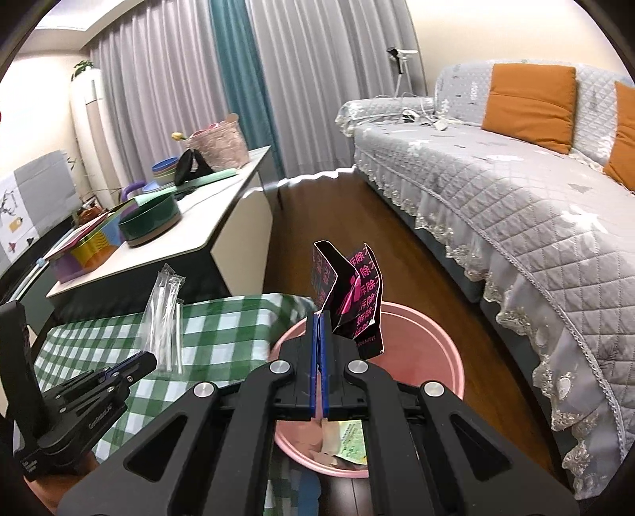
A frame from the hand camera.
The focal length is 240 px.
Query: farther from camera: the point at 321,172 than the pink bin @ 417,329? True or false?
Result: true
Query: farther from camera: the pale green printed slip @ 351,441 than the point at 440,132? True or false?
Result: false
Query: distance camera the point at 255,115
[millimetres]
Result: 1669 mm
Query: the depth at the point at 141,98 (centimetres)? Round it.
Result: 138 cm
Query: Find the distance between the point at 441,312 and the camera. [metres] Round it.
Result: 0.63 m
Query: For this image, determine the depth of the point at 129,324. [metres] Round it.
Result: 0.35 m
